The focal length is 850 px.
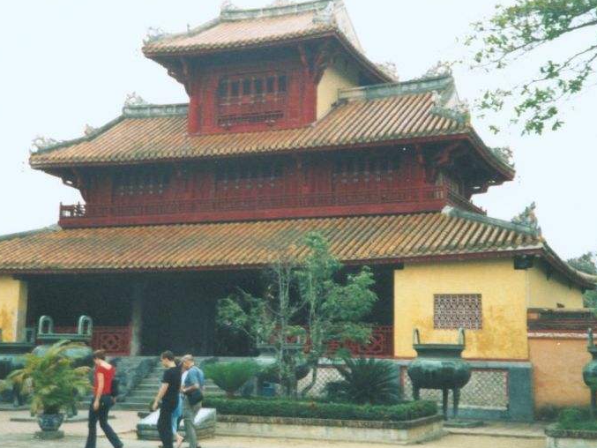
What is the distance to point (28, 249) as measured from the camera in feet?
76.1

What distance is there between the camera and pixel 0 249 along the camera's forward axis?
2327 centimetres

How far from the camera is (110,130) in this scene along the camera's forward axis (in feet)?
89.0

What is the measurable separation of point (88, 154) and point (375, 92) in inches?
339

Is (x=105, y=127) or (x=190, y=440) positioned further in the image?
(x=105, y=127)

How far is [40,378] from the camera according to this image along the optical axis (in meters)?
13.5

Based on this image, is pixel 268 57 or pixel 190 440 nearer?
pixel 190 440

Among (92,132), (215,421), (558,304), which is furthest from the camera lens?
(92,132)

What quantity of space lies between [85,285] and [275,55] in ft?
28.5

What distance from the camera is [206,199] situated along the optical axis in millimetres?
23824

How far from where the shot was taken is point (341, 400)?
49.7ft

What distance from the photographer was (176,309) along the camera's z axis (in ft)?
81.2

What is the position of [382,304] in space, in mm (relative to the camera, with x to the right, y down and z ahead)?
(2129, 2052, 21691)

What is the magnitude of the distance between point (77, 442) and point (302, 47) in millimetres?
13883

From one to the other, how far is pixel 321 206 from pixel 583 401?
27.1 feet

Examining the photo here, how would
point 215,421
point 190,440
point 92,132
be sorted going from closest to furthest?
point 190,440 < point 215,421 < point 92,132

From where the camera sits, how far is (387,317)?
21618mm

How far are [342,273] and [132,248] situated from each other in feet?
18.8

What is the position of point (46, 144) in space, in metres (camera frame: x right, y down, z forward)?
(-7.54, -2.39, 25.17)

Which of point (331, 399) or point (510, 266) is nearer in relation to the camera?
point (331, 399)

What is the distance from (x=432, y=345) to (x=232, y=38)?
12.6 meters

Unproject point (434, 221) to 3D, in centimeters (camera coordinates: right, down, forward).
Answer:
(328, -5, 2062)

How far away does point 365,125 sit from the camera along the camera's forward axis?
22.9 m
